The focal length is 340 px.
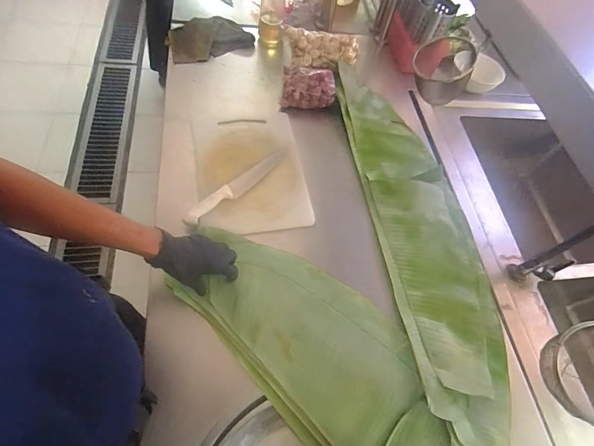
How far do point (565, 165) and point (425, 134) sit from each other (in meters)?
0.624

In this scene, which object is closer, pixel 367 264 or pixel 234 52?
pixel 367 264

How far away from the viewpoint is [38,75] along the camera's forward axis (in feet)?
6.310

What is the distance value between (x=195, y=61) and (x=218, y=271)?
65.3cm

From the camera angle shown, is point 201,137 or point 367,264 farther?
point 201,137

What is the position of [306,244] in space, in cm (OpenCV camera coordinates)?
(2.0, 4.7, 71.9)

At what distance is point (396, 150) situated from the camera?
2.863ft

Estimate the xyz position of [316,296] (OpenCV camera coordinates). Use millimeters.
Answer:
(40, 144, 663)

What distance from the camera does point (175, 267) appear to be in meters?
0.571

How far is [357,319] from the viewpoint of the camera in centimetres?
65.3

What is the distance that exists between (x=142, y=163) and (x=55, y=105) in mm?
626

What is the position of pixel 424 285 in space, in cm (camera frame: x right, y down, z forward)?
(26.6, 13.1, 70.1)

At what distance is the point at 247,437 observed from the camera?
1.821 ft

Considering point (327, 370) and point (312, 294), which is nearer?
point (327, 370)

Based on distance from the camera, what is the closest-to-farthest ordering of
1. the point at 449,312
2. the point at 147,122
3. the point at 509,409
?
the point at 509,409, the point at 449,312, the point at 147,122

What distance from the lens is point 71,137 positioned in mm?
1929

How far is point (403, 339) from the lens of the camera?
645mm

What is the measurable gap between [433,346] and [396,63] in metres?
0.875

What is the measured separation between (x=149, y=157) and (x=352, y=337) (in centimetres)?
159.5

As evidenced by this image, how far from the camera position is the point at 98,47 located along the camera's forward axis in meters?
2.051

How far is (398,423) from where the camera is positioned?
0.569 metres

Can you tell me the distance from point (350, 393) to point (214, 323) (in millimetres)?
269

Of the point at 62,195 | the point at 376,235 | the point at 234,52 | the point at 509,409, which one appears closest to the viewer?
the point at 62,195
